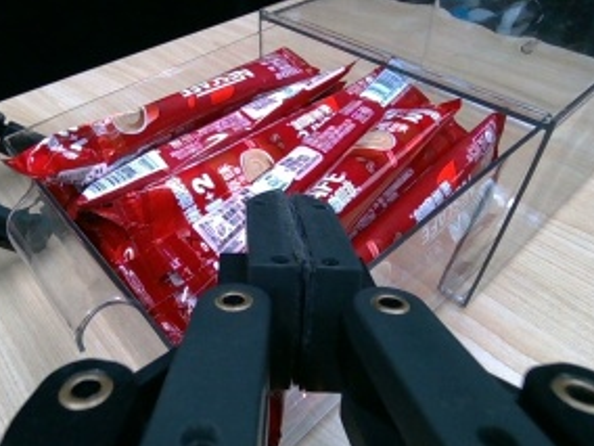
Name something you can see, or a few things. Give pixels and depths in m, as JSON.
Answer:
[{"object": "housing", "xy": [538, 68], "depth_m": 0.338}, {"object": "sachets", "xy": [245, 153], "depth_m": 0.158}]

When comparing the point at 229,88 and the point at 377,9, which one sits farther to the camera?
the point at 377,9

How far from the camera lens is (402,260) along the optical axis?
0.15 m

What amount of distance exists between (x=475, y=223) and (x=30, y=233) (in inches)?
6.66

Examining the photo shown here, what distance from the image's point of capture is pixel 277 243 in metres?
0.09

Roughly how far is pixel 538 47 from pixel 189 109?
269mm

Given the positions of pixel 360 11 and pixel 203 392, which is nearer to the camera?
pixel 203 392

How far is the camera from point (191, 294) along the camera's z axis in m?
0.13

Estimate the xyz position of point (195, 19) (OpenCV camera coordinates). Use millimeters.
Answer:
(-251, -502, 1093)

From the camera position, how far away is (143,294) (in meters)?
0.14

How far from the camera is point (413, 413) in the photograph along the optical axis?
5.6cm

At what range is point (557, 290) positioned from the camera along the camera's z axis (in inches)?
10.12

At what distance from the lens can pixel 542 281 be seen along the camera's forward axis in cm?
26.0

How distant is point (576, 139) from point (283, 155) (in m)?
0.14

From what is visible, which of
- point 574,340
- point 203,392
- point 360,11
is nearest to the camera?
point 203,392

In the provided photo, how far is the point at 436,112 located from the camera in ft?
0.63

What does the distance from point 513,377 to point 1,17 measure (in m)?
0.94

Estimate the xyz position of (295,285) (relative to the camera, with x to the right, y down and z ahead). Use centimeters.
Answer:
(0.0, 1.1, 8.1)
